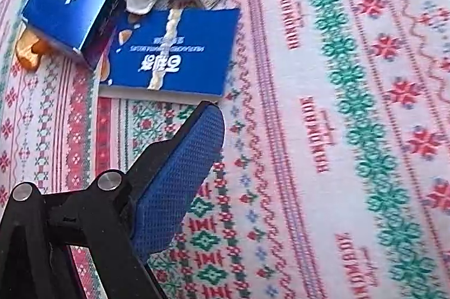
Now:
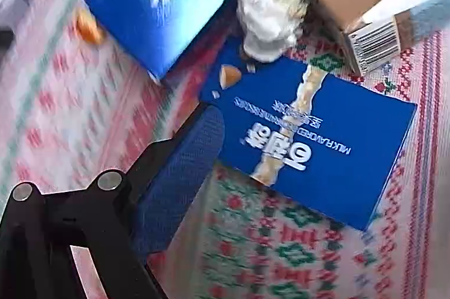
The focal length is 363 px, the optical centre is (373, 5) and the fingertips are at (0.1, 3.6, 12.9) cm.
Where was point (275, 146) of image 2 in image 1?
[158, 63]
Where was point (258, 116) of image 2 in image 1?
[146, 51]
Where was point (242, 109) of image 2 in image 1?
[136, 51]
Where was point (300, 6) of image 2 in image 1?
out of view
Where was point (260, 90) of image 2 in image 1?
[144, 36]
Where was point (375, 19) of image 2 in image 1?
out of view
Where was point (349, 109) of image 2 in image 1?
[200, 25]
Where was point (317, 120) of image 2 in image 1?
[181, 38]
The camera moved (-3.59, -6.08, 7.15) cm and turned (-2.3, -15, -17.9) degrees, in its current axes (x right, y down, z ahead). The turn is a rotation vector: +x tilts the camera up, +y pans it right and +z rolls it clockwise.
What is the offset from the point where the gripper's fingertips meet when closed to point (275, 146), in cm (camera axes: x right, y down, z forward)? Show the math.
In image 1: (158, 63)
Lens distortion: too large to triangulate
Estimated depth ≈ 13.0 cm
Right of the camera ≈ -3.8 cm
Down from the camera ≈ 5.5 cm
Offset = (right, down, depth) - fingertips = (-3.8, 5.5, 13.0) - (0.1, 3.6, 12.9) = (-3.9, 1.9, 0.1) cm
Would the fingertips close on that exact spot? maybe
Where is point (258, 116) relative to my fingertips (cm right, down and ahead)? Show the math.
In image 1: (146, 51)
Lens distortion: too large to triangulate
Estimated depth ≈ 13.8 cm
Right of the camera ≈ -4.7 cm
Down from the camera ≈ 4.5 cm
Offset = (right, down, depth) - fingertips = (-4.7, 4.5, 13.8) - (0.1, 3.6, 12.9) = (-4.8, 0.9, 0.9) cm
Would the fingertips close on that exact spot? maybe
